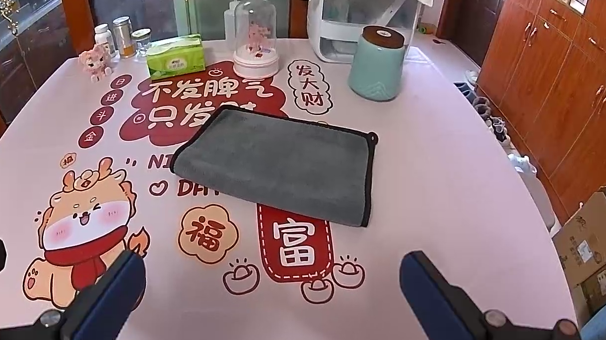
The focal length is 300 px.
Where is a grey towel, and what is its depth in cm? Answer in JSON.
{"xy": [279, 165], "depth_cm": 46.7}
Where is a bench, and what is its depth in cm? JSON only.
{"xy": [445, 170], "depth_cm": 48.1}
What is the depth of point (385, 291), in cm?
33.9
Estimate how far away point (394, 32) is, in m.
0.55
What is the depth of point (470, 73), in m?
2.26
